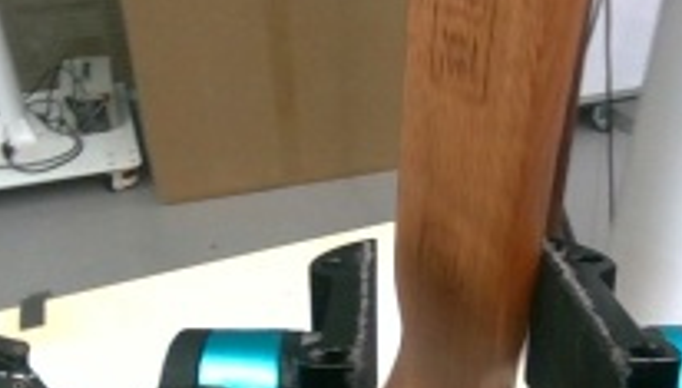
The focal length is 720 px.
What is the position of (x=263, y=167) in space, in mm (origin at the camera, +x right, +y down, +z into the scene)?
(-219, -72, 2097)

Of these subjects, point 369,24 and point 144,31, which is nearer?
point 144,31

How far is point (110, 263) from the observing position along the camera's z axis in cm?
180.4

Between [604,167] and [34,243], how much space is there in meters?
1.682

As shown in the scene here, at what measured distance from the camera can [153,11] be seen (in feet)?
5.971

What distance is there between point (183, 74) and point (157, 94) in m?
0.086

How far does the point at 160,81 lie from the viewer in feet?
6.240

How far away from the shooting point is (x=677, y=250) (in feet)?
0.388

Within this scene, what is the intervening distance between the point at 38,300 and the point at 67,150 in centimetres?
157.4

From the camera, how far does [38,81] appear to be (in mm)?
2480

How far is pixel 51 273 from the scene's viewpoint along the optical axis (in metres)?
1.774

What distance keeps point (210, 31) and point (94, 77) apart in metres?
0.661

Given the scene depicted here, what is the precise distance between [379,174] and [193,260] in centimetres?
66.1

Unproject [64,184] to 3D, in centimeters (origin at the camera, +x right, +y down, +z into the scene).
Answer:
(-80.4, -2.4, 216.3)

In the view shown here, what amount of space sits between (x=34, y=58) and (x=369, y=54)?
114.7 cm

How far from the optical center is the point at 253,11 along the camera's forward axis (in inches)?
74.15

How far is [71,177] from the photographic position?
2.188m

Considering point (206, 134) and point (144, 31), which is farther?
point (206, 134)

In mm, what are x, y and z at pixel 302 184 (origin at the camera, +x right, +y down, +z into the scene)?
(-109, -25, 2151)

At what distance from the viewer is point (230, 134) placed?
2.022m
